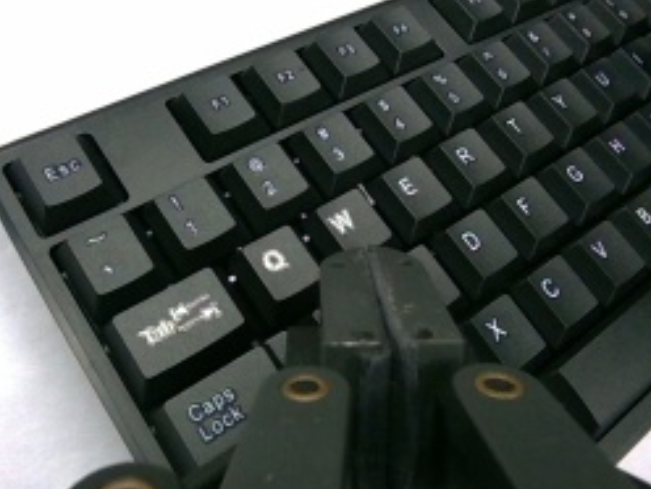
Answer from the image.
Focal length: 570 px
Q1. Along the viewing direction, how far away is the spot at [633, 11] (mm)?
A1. Around 181 mm.

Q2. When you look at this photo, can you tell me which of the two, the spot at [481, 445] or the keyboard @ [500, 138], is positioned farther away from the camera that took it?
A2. The keyboard @ [500, 138].

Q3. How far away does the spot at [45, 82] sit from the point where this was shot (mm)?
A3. Around 153 mm.

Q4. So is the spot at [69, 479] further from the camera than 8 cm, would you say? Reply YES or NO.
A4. YES.

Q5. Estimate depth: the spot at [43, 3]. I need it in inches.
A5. Around 6.5 in.

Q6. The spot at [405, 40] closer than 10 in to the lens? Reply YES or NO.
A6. YES.

